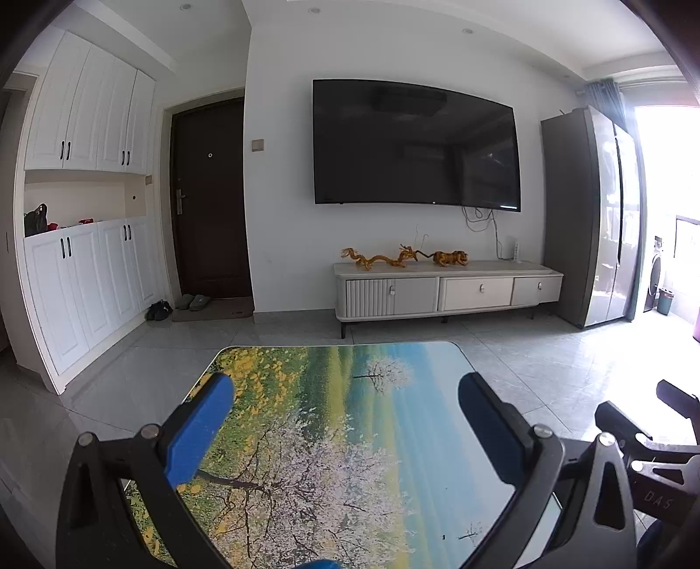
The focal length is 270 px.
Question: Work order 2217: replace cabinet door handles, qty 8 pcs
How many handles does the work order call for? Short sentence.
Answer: The work order calls for 8 pcs.

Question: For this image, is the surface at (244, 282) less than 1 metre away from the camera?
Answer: no

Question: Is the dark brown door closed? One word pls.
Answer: Yes

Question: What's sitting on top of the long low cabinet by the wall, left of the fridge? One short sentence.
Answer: Golden-brown animal-shaped ornaments are on top of the low cabinet.

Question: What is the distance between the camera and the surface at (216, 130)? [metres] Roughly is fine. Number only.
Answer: 2.0

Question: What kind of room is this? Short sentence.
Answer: It looks like a living room in a home.

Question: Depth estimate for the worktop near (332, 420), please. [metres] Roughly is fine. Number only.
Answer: 0.4

